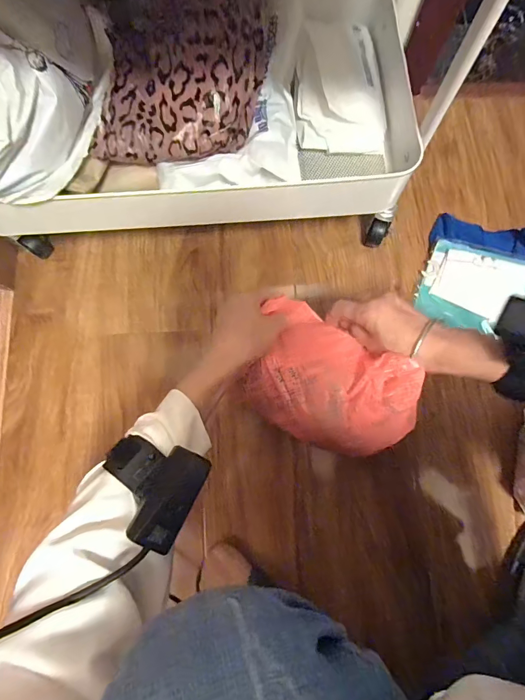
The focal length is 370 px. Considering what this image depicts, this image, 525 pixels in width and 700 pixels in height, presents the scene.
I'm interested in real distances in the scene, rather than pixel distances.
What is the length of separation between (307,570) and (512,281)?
1.626 feet

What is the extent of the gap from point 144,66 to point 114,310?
319 mm

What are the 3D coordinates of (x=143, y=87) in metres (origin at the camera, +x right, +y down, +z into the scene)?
(-0.131, -0.289, 0.408)

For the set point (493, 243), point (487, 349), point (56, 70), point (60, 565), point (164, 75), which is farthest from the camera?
point (493, 243)

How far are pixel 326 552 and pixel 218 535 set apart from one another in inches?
5.80

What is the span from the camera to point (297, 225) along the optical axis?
59.9 centimetres

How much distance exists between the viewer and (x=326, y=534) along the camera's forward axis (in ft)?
1.660

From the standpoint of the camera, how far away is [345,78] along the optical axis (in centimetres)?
48.7

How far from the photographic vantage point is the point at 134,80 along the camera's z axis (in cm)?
40.1

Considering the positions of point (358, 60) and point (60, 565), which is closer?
point (60, 565)

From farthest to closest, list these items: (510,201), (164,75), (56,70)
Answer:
(510,201) > (164,75) > (56,70)

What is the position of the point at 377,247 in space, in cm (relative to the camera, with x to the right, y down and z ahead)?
(18.2, -16.1, 58.7)

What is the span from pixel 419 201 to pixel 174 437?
554 mm

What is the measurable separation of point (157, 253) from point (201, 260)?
2.85 inches

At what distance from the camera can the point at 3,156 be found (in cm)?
34.0

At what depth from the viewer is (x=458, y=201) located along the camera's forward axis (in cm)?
62.0

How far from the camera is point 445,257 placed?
0.566 metres

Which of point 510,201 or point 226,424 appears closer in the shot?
point 226,424

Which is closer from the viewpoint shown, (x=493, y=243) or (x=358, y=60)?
(x=358, y=60)

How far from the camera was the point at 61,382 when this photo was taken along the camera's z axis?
1.791 ft

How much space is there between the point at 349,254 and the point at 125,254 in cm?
35.8

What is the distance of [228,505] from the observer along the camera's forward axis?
521 millimetres

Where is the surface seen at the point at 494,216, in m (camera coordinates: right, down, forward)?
(0.382, -0.220, 0.612)
